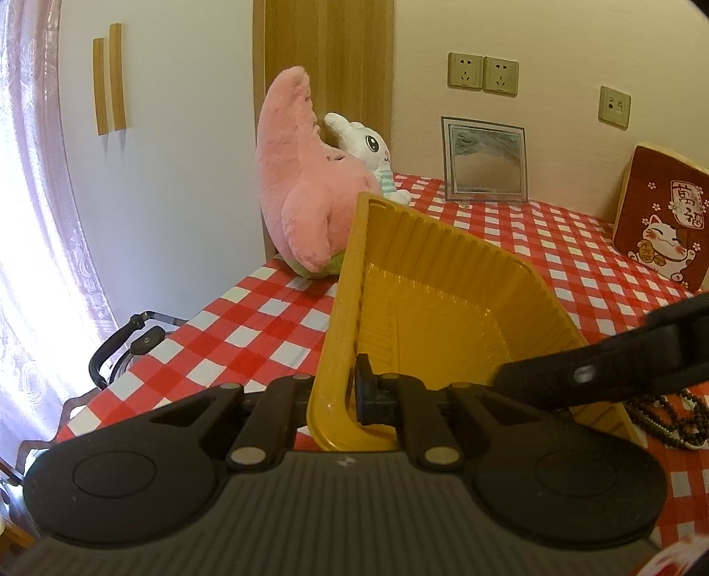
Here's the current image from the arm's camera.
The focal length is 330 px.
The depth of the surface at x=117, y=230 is 65.8 cm.
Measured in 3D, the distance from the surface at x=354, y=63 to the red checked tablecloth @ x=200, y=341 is 53.9 cm.
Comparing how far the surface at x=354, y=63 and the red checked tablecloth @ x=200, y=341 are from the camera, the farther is the surface at x=354, y=63.
